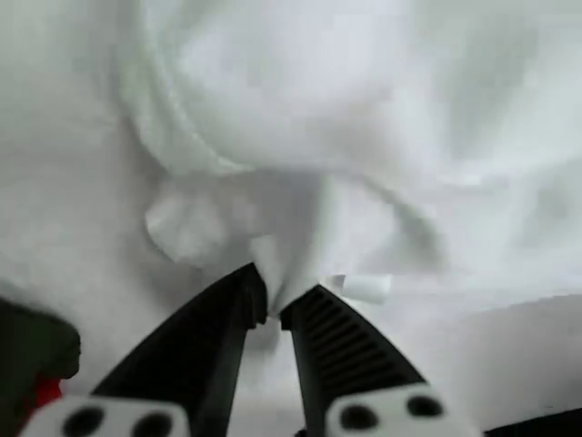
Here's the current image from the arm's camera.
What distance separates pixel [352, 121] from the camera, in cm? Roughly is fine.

14 cm.

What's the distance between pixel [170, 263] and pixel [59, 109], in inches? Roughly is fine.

3 in.

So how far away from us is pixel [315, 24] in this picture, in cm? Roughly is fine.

12 cm.

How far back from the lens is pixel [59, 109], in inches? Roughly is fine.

6 in.

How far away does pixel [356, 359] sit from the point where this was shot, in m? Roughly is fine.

0.09 m.

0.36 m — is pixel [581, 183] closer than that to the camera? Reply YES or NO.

YES.

